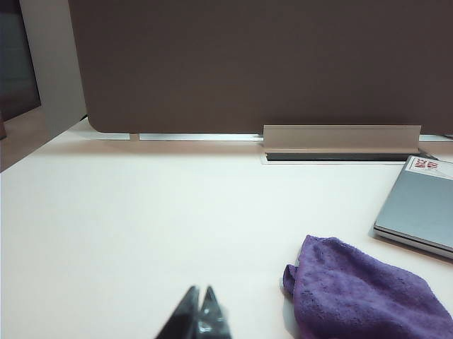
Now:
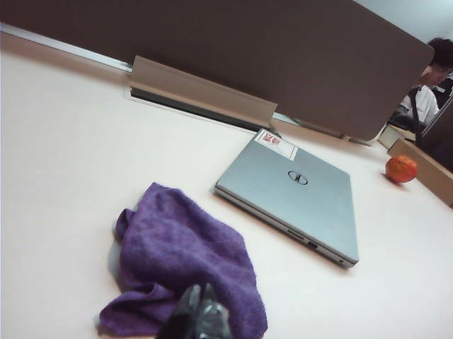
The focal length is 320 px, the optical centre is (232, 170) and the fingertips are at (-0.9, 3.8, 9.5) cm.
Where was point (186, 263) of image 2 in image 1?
[365, 314]
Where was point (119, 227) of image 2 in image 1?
[287, 284]
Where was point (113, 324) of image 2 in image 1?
out of view
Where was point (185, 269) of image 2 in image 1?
[365, 321]
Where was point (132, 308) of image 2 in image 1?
out of view
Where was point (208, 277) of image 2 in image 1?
[395, 328]
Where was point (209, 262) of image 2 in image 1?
[391, 312]
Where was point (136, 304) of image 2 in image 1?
out of view
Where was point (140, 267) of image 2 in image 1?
[317, 323]
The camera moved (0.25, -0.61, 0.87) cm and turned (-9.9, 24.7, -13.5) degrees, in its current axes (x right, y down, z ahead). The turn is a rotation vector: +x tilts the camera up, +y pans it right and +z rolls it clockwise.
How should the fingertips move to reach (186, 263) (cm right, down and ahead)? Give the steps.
In image 1: (365, 314)
Lens distortion: small
Without the rotation = (365, 314) rotated by (9.9, -24.7, 13.5) degrees = (191, 254)
Disparity in y = 254 - 263 = -9 px, too small to triangulate
Depth: about 28.3 cm
Right of the camera = (x - centre x) * depth / focal length = (186 - 232) * 28.3 / 320 = -4.1 cm
Down from the camera = (y - centre y) * depth / focal length = (263 - 170) * 28.3 / 320 = 8.2 cm
Offset = (right, down, depth) - fingertips = (-4.1, 8.2, 28.3) - (-0.9, 3.8, 9.5) = (-3.2, 4.4, 18.8) cm
Between the fingers? no
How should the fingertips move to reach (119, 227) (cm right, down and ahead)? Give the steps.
In image 1: (287, 284)
Lens distortion: small
Without the rotation = (287, 284) rotated by (9.9, -24.7, 13.5) degrees = (126, 220)
Disparity in x = 126 - 119 = 7 px, too small to triangulate
Depth: about 33.1 cm
Right of the camera = (x - centre x) * depth / focal length = (119 - 232) * 33.1 / 320 = -11.7 cm
Down from the camera = (y - centre y) * depth / focal length = (227 - 170) * 33.1 / 320 = 5.9 cm
Offset = (right, down, depth) - fingertips = (-11.7, 5.9, 33.1) - (-0.9, 3.8, 9.5) = (-10.8, 2.1, 23.6) cm
Between the fingers? no
